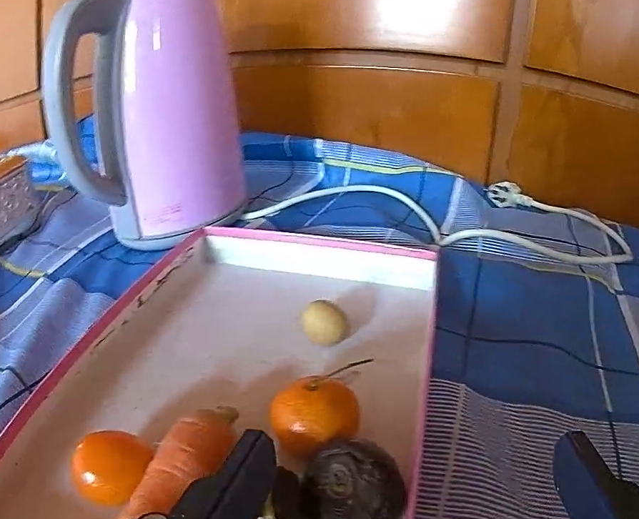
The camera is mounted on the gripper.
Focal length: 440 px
Input: Estimate depth: the spot at pixel (551, 124). [centimeters] Roughly is fine. Reply in plain English.
Output: 43 centimetres or so.
Input: 6 centimetres — is the spot at pixel (332, 443) closer than that to the camera? (Y/N)
Output: N.
Input: Judge whether the spot at pixel (203, 180) lies more than 79 centimetres away from the camera. (Y/N)
Output: N.
Input: Give the 3D distance separating the spot at pixel (551, 124) and the spot at pixel (332, 443). [centimeters] Roughly is fine. Reply in plain English.
Output: 44 centimetres
